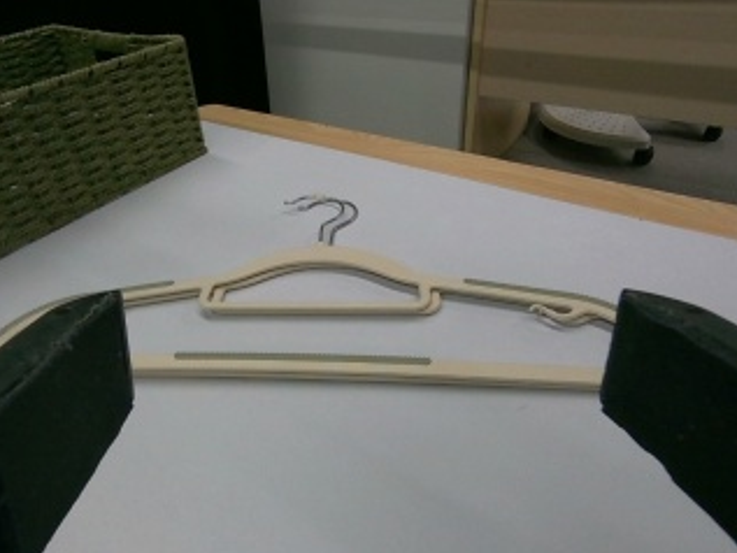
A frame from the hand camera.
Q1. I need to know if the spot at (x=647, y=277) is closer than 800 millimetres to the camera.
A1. Yes.

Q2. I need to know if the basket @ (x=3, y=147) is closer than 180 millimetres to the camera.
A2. No.

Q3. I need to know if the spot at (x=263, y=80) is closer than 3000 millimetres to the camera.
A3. Yes.

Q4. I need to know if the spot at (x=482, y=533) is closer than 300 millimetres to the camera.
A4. Yes.

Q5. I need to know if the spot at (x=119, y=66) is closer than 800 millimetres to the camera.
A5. Yes.

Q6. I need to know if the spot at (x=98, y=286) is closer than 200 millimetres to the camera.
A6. No.

